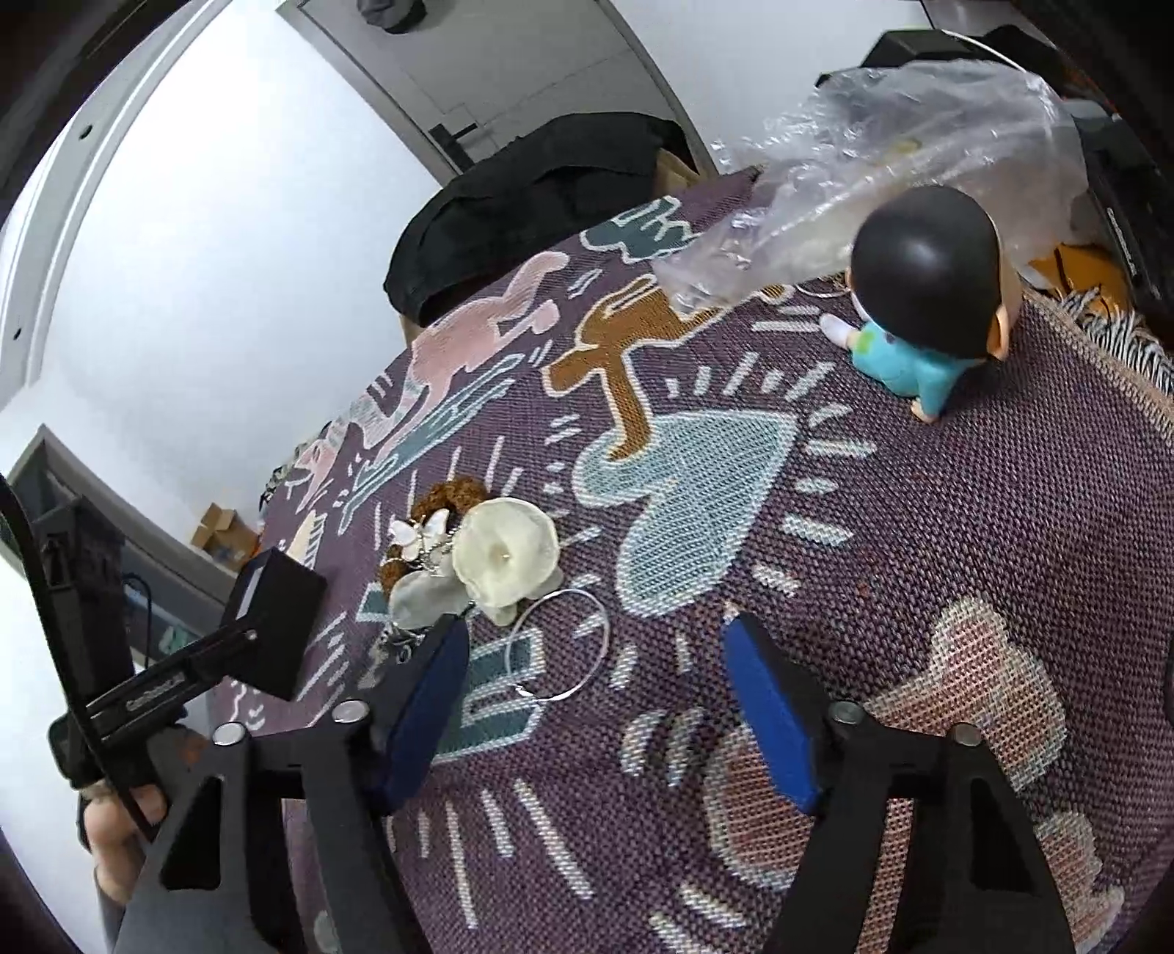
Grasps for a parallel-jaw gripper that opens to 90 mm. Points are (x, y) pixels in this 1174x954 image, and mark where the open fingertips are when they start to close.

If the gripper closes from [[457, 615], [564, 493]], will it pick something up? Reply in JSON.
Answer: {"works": true}

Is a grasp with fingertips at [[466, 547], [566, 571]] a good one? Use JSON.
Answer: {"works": false, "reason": "slips"}

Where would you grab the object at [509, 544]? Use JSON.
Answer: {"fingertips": [[465, 620], [555, 496]]}

